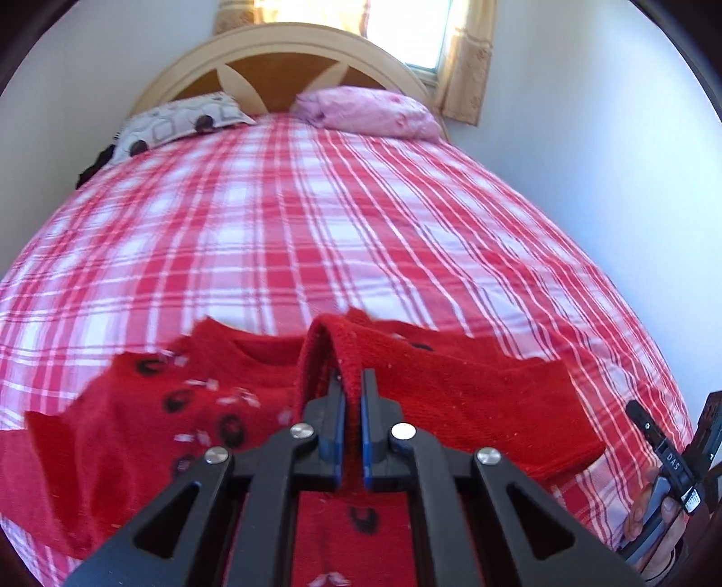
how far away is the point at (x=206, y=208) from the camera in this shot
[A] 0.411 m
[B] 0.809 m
[A]

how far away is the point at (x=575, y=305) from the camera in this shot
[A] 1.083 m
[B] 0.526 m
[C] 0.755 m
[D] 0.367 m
[D]

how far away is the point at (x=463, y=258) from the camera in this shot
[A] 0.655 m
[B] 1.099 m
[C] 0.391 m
[C]

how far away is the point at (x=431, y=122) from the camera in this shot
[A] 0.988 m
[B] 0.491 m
[A]

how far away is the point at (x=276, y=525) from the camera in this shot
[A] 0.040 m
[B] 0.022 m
[A]

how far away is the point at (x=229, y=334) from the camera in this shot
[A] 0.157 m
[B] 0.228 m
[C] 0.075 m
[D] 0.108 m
[B]

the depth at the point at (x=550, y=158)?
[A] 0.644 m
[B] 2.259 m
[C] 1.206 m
[C]

